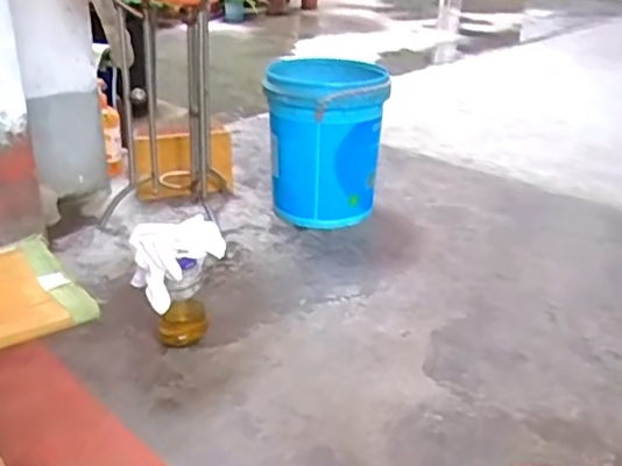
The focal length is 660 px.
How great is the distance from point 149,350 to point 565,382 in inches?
28.85

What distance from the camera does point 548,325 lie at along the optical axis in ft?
4.247

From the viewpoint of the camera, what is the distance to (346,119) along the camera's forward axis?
152.8 centimetres

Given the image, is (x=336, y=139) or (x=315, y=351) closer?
(x=315, y=351)

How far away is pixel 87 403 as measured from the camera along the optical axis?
1.048m

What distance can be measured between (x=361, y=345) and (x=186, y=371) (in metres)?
0.321

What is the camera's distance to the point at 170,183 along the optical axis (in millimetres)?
1652

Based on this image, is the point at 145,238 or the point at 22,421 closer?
the point at 22,421

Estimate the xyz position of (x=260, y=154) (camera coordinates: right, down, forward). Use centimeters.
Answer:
(-15.8, -24.5, 205.7)

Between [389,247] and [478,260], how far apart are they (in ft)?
0.691

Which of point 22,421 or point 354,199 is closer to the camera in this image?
point 22,421

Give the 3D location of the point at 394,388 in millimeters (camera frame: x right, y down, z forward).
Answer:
(138, 258, 1096)

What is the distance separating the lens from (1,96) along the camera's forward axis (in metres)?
1.321

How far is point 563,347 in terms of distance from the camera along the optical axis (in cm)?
121.8

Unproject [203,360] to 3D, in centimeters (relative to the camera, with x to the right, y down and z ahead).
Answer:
(-19.0, 22.4, 116.2)

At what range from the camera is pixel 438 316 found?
51.17 inches

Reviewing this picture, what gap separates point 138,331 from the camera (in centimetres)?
123.8

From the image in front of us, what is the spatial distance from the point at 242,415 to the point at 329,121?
2.382 feet

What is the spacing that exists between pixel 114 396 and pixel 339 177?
76.9 cm

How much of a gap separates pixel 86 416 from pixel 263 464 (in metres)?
0.288

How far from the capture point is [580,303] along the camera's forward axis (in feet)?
4.517

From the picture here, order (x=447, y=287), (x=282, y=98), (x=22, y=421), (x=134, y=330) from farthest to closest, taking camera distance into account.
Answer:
(x=282, y=98) → (x=447, y=287) → (x=134, y=330) → (x=22, y=421)

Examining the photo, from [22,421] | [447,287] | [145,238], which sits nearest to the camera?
[22,421]
